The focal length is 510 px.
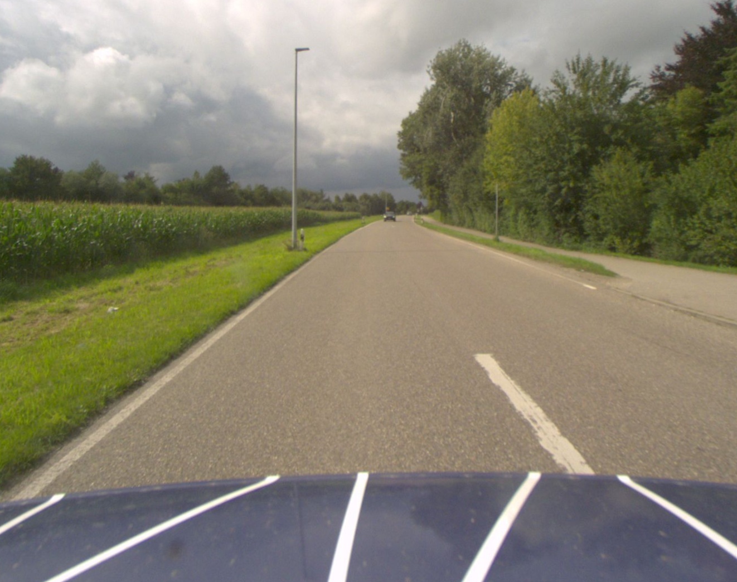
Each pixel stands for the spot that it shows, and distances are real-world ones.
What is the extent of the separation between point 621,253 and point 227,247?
1817 centimetres

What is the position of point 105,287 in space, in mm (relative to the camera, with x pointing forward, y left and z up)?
(12491, 6437, 145)

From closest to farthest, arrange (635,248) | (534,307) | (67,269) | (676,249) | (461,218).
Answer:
(534,307) < (67,269) < (676,249) < (635,248) < (461,218)

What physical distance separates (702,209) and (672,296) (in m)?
9.93

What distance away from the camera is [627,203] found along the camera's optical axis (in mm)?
20942

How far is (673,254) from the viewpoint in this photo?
1814 centimetres

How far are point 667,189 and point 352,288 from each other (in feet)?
42.6

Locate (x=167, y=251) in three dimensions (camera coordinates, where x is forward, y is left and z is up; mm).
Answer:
(20752, 8249, 1694)

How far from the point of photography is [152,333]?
7.31 metres

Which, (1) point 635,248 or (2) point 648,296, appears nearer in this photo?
(2) point 648,296

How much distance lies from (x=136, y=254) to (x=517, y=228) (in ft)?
84.6

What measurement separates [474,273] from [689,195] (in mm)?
9659

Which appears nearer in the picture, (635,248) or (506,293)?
(506,293)

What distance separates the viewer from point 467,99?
5314 centimetres

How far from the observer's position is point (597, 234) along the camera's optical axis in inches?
952

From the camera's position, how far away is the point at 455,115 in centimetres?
5512

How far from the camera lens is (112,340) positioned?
708 cm

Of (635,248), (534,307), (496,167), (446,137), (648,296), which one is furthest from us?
(446,137)

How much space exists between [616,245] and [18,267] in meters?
21.5

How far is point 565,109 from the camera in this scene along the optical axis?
2397cm

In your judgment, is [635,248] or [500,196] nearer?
[635,248]

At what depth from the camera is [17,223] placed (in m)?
12.0

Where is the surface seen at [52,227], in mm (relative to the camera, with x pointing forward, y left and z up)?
(13376, 8437, 1720)
